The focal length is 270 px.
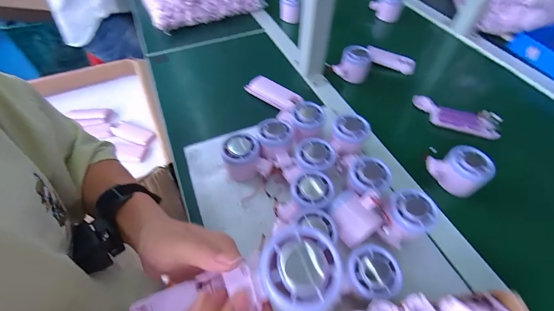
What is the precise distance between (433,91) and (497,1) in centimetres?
24.7

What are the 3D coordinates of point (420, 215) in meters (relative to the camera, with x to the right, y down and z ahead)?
(0.174, 0.074, 0.331)

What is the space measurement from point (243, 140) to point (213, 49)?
22.78 inches

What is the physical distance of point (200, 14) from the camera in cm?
71.7

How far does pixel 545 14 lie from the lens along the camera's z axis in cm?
57.3

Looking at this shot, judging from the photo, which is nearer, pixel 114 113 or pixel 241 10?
pixel 114 113

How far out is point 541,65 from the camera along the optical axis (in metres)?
0.597

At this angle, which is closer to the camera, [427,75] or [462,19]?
[462,19]

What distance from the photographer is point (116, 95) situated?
790 mm

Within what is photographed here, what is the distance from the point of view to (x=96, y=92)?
2.553 ft

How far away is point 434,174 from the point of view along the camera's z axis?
42.2 centimetres

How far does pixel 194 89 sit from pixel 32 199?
2.795ft

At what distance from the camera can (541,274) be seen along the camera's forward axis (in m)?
0.691

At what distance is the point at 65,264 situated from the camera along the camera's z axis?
211 mm

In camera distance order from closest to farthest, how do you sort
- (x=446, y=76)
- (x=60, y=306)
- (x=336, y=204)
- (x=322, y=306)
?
(x=322, y=306)
(x=60, y=306)
(x=336, y=204)
(x=446, y=76)

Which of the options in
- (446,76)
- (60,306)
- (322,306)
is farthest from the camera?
(446,76)

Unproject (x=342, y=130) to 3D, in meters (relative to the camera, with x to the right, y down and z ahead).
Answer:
(0.099, -0.037, 0.410)

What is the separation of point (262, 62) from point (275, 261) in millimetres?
692

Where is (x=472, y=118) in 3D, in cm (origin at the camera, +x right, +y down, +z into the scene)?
(36.9, -6.9, 51.4)

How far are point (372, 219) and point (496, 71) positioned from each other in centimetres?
60.1

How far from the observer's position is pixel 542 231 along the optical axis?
2.260 feet

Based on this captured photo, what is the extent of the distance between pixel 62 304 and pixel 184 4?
0.708 metres

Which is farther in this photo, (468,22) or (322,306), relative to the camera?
(468,22)
